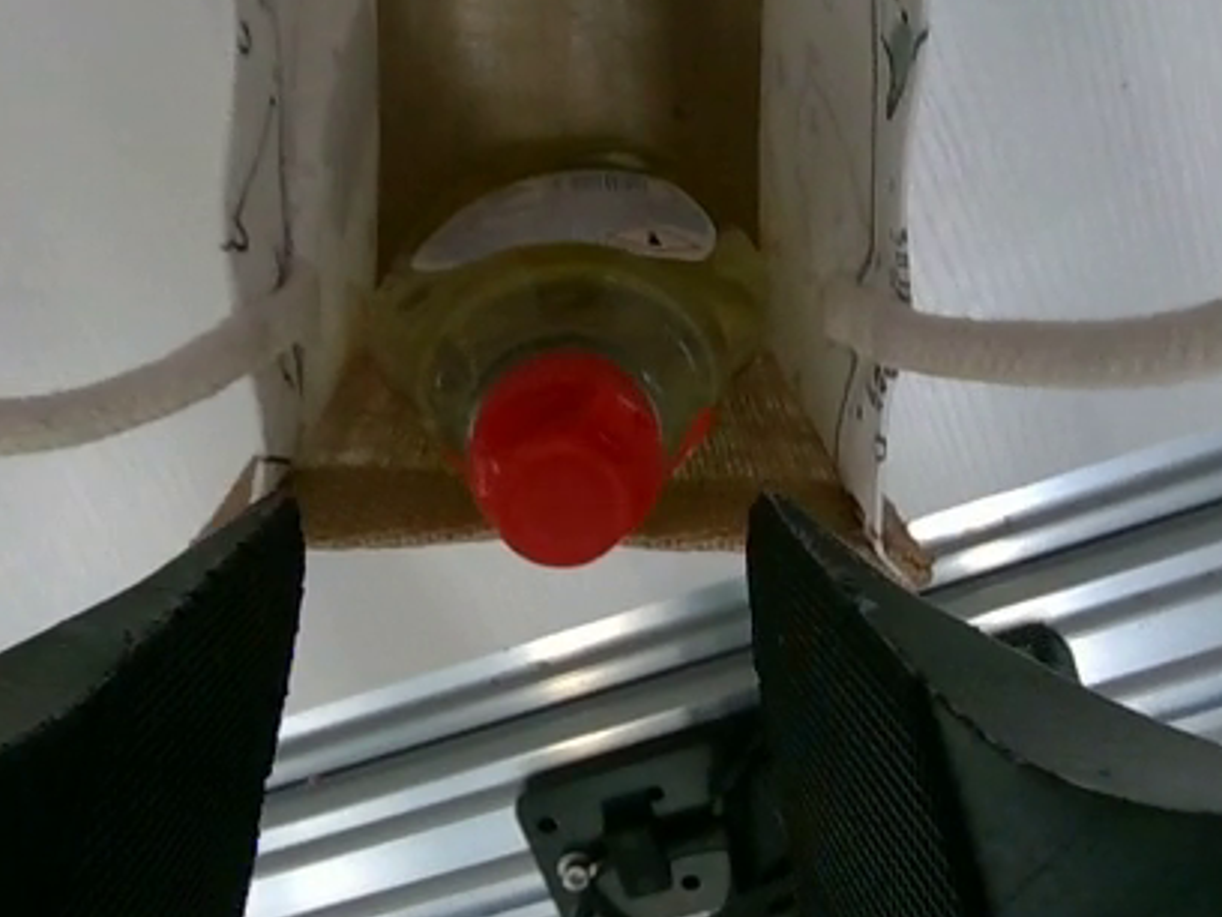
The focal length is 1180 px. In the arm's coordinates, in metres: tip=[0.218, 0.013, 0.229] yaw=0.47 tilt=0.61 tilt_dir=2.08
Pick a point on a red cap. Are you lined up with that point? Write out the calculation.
Red cap: pixel (564, 442)
Going straight down, the gripper lands at: (527, 426)
Gap right in the image: about 0.006 m
Gap up in the image: about -0.002 m
Image right, in the arm's axes = (cos(yaw), sin(yaw)) = (cos(0.47), sin(0.47)) = (0.892, 0.453)
Image up, in the arm's axes = (-sin(yaw), cos(yaw)) = (-0.453, 0.892)
Move = gap right * image right + gap up * image up = 0.006 * (0.892, 0.453) + (-0.002) * (-0.453, 0.892) = (0.006, 0.001) m
New position = tip + move = (0.218, 0.013) + (0.006, 0.001) = (0.224, 0.014) m
Distance to move = sqrt(0.006^2 + 0.001^2) = 0.006 m
Lined up (within 0.02 m)? 0.006 < 0.02, so yes
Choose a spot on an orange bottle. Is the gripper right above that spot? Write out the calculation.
Orange bottle: pixel (570, 322)
Going straight down, the gripper lands at: (527, 426)
Gap right in the image: about 0.007 m
Gap up in the image: about 0.008 m
Image right, in the arm's axes = (cos(yaw), sin(yaw)) = (cos(0.47), sin(0.47)) = (0.892, 0.453)
Image up, in the arm's axes = (-sin(yaw), cos(yaw)) = (-0.453, 0.892)
Move = gap right * image right + gap up * image up = 0.007 * (0.892, 0.453) + 0.008 * (-0.453, 0.892) = (0.003, 0.010) m
New position = tip + move = (0.218, 0.013) + (0.003, 0.010) = (0.221, 0.023) m
Distance to move = sqrt(0.003^2 + 0.010^2) = 0.010 m
Lined up (within 0.02 m)? 0.010 < 0.02, so yes
